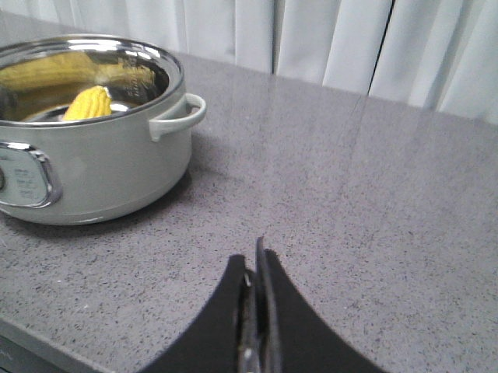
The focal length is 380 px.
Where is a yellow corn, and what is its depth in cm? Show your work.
Position in the image: (92, 102)
Opposite edges: (69, 105), (110, 99)
Apparent size = sqrt((110 - 69)^2 + (105 - 99)^2) = 41 px
Physical size: about 4.9 cm
Depth = focal length * physical size / apparent size = 380 * 4.9 / 41 = 45.4 cm
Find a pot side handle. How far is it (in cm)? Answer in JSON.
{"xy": [163, 124], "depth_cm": 37.0}
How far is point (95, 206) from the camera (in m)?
0.386
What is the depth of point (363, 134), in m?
0.624
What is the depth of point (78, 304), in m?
0.344
